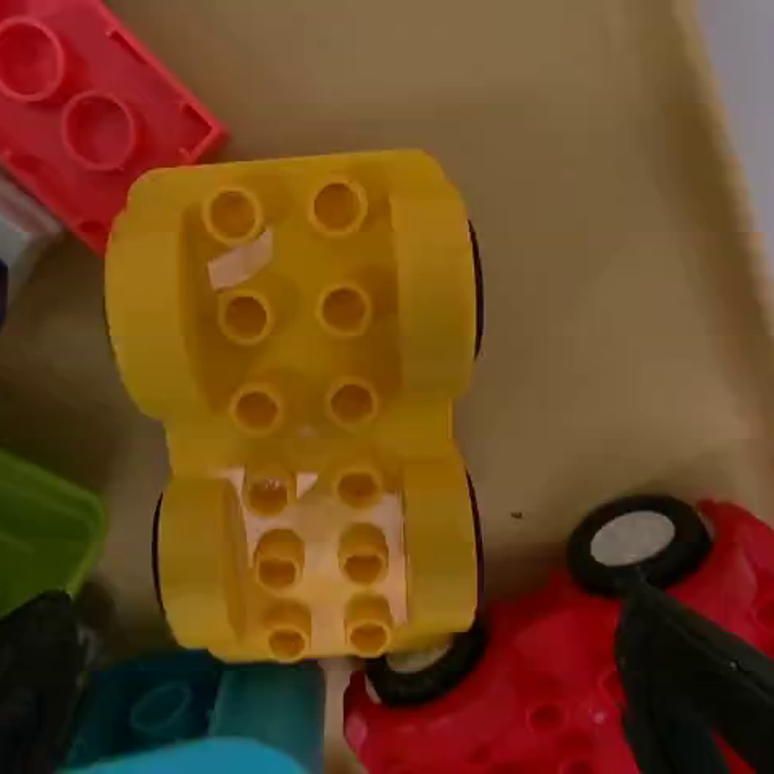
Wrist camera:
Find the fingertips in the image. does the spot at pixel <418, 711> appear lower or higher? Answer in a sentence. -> In the image, the spot at pixel <418, 711> appears lower than the fingertips.
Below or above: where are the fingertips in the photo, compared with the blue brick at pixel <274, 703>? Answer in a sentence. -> In the photo, the fingertips are above the blue brick at pixel <274, 703>.
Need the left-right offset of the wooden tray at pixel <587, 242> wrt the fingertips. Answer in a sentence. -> Lining my fingers up with the wooden tray at pixel <587, 242> takes a sideways move of 1.9 in right.
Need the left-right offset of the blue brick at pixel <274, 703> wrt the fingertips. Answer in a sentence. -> Lining my fingers up with the blue brick at pixel <274, 703> takes a sideways move of 0.6 in left.
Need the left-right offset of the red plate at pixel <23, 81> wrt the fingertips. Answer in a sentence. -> Lining my fingers up with the red plate at pixel <23, 81> takes a sideways move of 2.1 in left.
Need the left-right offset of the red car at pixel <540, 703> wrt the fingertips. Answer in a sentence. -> Lining my fingers up with the red car at pixel <540, 703> takes a sideways move of 1.5 in right.
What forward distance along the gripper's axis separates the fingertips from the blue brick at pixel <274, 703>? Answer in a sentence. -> Depth-wise, along the approach, the blue brick at pixel <274, 703> lies in front of the fingers by 0.6 in.
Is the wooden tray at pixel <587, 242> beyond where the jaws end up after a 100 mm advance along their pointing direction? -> No.
